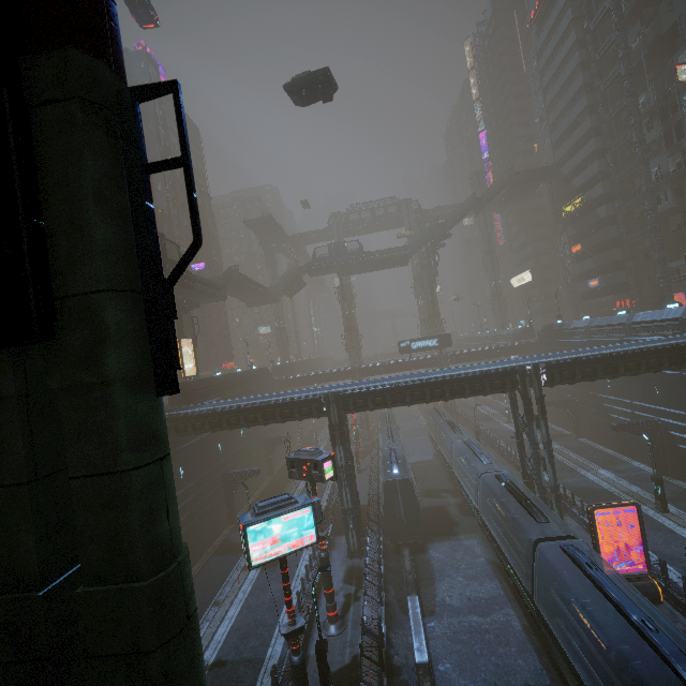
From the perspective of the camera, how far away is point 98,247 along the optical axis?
3463 millimetres

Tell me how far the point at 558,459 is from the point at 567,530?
14206 mm

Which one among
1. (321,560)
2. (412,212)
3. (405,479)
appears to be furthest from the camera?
(412,212)

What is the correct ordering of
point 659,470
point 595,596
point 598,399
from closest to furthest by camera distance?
point 595,596 → point 659,470 → point 598,399

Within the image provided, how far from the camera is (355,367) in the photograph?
54312 mm

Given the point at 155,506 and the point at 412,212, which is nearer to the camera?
the point at 155,506

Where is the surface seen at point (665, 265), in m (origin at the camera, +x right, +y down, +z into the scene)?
(36.89, -8.90, 39.28)

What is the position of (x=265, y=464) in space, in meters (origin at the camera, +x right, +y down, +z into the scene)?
(-10.12, 15.85, 44.69)

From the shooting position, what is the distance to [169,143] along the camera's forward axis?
55.3 metres

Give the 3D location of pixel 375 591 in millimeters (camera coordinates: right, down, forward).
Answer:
(1930, 14650, 20250)

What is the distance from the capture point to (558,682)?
1503 centimetres

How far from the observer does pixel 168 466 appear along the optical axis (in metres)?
3.87

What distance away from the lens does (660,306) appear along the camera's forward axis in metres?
42.7

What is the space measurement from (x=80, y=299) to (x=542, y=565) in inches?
769

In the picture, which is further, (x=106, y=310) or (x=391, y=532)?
(x=391, y=532)

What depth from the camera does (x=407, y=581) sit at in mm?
21734

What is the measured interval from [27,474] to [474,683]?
20.6 meters

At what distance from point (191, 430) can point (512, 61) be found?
302 feet

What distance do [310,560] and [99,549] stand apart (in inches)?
936

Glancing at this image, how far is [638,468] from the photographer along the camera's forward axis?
3134 centimetres

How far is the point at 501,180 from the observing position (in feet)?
186

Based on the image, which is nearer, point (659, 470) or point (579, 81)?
point (659, 470)

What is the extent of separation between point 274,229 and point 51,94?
70.3 m
